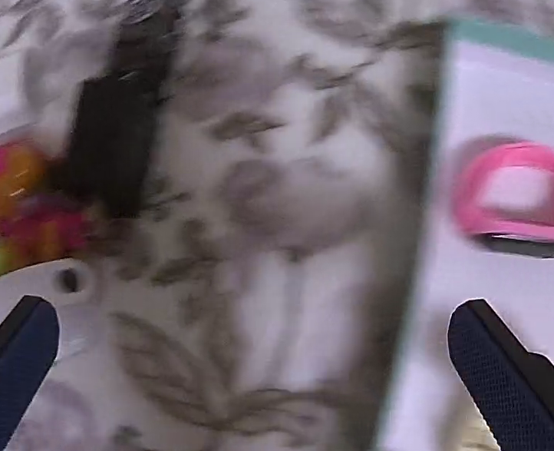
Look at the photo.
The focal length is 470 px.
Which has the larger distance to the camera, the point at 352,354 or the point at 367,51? The point at 367,51
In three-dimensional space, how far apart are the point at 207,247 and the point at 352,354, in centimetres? 7.6 cm
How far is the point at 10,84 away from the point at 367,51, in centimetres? 19.0 cm
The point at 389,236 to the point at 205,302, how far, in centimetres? 8.3 cm
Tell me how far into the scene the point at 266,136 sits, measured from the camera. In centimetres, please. 21.9 cm
